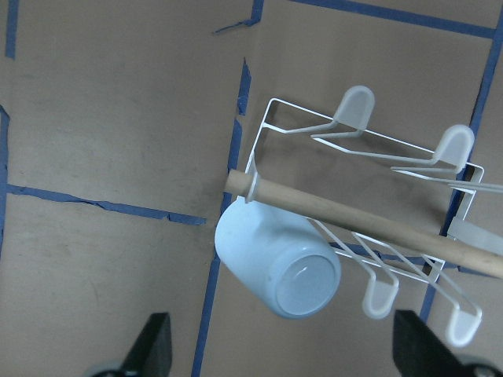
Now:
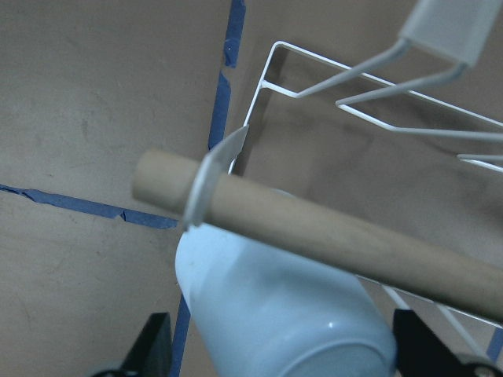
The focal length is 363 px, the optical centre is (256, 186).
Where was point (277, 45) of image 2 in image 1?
[272, 101]
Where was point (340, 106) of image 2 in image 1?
[314, 138]
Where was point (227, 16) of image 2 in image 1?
[238, 83]
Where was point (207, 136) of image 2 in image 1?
[227, 160]
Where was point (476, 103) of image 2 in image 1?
[401, 133]
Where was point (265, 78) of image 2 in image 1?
[265, 121]
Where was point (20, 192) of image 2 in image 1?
[95, 203]
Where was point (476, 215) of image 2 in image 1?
[407, 207]
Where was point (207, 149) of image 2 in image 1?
[227, 168]
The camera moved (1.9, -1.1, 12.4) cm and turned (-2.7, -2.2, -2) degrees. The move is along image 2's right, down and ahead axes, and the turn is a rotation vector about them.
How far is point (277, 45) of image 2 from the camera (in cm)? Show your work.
Match in image 1: (272, 101)
Lens distortion: small
Corrected for the turn = (272, 101) rotated by (2.7, 2.2, 2) degrees = (290, 83)
Shift in y = 83 - 45 = 38 px
Pixels from centre = 83 - 186 = -103 px
Depth = (focal length · move down - pixels from centre · move ahead) / shift = (363 · (-1.1) - (-103) · 12.4) / 38 = (-399.3 - (-1277.2)) / 38 = 877.9 / 38 = 23.1 cm
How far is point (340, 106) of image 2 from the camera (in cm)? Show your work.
Match in image 1: (314, 138)
Lens distortion: small
Corrected for the turn = (314, 138) rotated by (2.7, 2.2, 2) degrees = (331, 122)
Shift in y = 122 - 106 = 16 px
Pixels from centre = 122 - 186 = -64 px
Depth = (focal length · move down - pixels from centre · move ahead) / shift = (363 · (-1.1) - (-64) · 12.4) / 16 = (-399.3 - (-793.6)) / 16 = 394.3 / 16 = 24.6 cm
